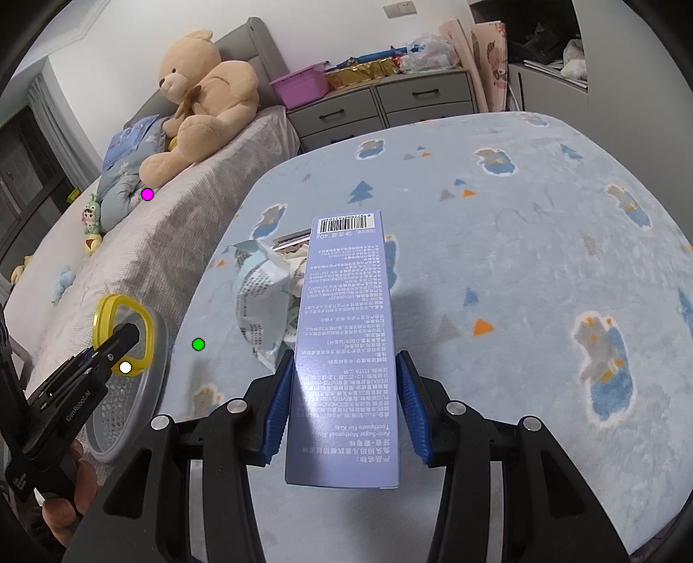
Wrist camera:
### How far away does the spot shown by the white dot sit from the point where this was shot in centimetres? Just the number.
15.6

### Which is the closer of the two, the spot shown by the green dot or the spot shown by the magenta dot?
spot shown by the green dot

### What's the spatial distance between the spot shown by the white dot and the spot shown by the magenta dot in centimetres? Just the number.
150.4

